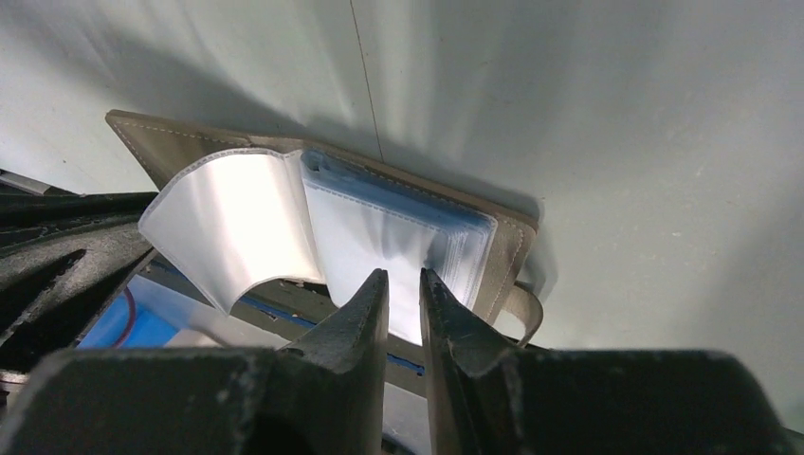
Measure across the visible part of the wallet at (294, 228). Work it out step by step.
True size: about 13.5 cm
Edge pixels: (149, 207), (522, 263)
Apparent size = sqrt((522 - 149)^2 + (263 - 207)^2) = 377 px
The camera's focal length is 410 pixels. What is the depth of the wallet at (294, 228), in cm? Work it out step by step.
Depth = focal length * true size / apparent size = 410 * 13.5 / 377 = 14.7 cm
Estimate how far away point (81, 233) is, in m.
0.151
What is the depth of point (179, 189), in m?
0.144
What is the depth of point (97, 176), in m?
0.268
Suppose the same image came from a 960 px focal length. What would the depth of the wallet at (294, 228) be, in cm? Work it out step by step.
Depth = focal length * true size / apparent size = 960 * 13.5 / 377 = 34.4 cm
